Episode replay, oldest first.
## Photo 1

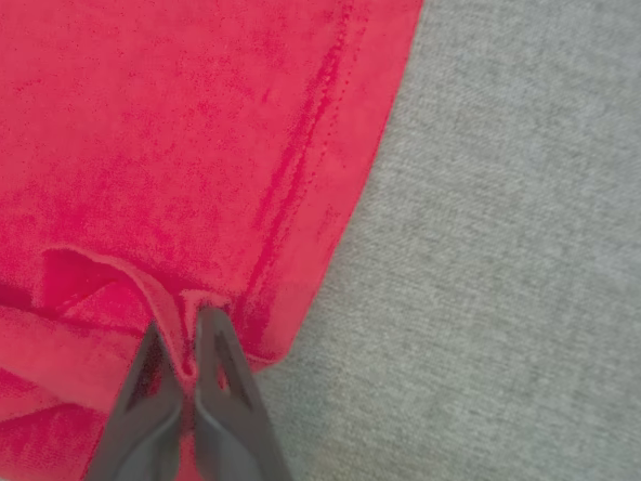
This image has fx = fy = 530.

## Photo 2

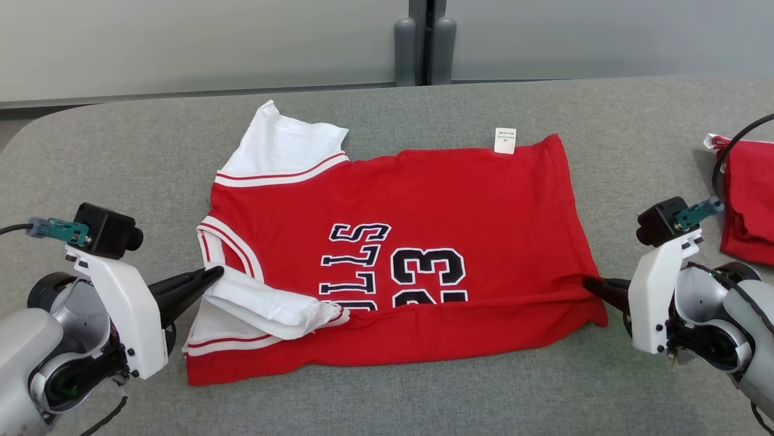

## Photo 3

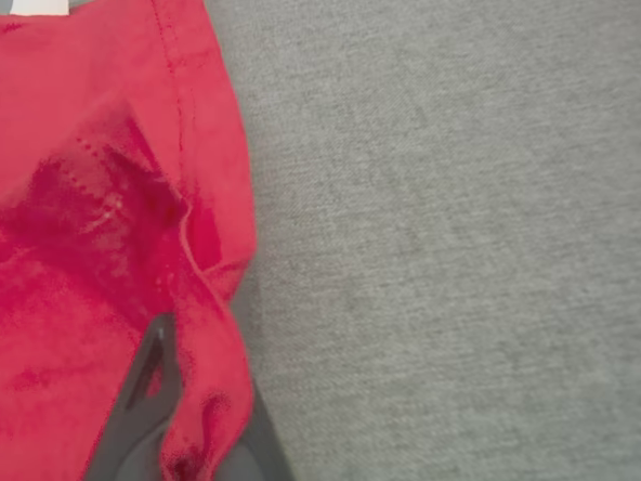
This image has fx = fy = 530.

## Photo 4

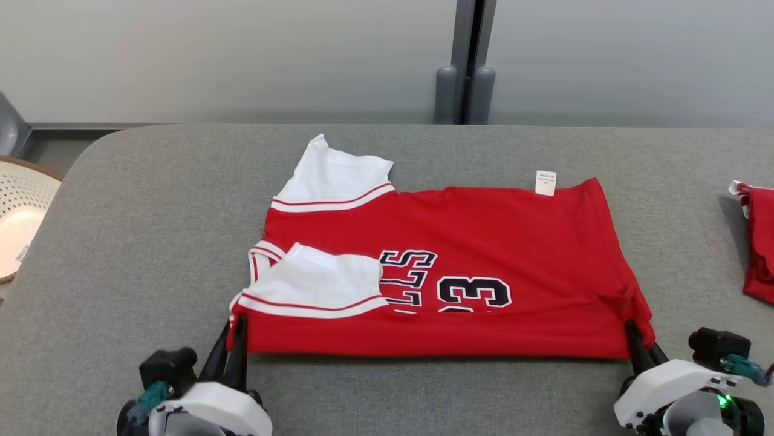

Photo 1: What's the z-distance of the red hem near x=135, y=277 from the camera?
Roughly 11.3 centimeters
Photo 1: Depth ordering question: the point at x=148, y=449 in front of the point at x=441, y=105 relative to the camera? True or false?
True
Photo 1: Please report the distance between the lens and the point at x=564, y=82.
Roughly 14.5 centimeters
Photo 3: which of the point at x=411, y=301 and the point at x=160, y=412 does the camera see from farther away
The point at x=411, y=301
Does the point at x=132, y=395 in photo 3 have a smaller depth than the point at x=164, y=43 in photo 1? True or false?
True
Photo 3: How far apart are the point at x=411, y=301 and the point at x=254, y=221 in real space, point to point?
Roughly 4.2 centimeters
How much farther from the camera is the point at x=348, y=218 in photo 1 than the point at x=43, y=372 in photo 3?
2.3 centimeters
